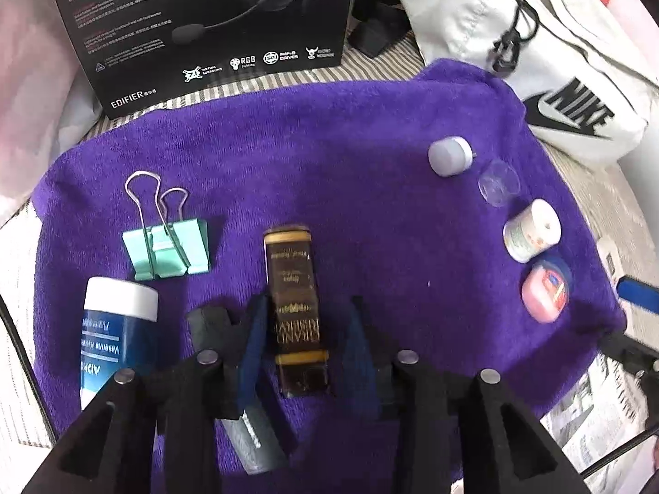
In camera coordinates, the small white cap at (x=111, y=295) has a depth of 0.090 m.
A gripper closing on the dark gold lighter at (x=302, y=357) needs an opening of about 0.019 m.
The small white cap at (x=111, y=295) lies at a distance from the green binder clip at (x=167, y=250) of about 0.037 m.
